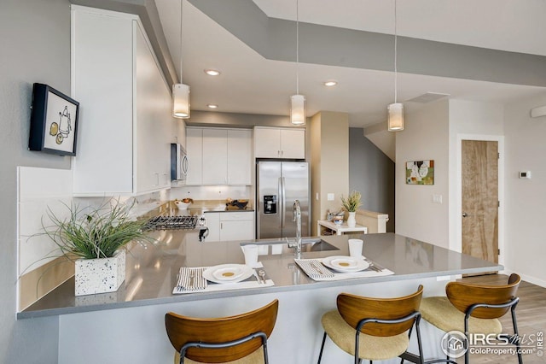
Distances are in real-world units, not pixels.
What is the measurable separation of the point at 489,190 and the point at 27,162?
507 cm

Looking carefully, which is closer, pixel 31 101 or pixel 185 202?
pixel 31 101

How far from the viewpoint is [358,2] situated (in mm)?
2197

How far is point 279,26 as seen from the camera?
2469 millimetres

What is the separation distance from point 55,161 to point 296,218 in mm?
1406

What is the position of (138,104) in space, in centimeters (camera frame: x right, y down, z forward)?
(-79, -46, 157)

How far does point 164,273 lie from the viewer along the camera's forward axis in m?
1.47

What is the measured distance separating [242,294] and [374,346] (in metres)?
0.70

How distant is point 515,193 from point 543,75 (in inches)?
62.5

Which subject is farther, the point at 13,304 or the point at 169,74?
the point at 169,74

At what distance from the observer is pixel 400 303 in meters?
1.21

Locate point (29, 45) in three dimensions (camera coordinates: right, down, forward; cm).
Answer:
(-100, -56, 109)

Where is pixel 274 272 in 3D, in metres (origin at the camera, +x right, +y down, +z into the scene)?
(0.01, 0.51, 1.51)

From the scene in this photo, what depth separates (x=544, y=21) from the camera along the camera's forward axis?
2.46 metres

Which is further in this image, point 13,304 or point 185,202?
point 185,202

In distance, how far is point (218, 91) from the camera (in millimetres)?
3389

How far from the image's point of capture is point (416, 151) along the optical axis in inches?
167

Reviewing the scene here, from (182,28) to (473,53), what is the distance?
313 cm

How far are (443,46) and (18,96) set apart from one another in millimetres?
3579

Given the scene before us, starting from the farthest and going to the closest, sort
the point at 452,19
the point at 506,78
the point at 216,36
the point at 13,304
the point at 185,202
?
the point at 185,202, the point at 506,78, the point at 452,19, the point at 216,36, the point at 13,304

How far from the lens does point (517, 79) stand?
3.12 metres

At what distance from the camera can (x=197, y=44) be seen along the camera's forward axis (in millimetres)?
2205

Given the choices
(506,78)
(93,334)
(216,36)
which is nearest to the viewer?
(93,334)
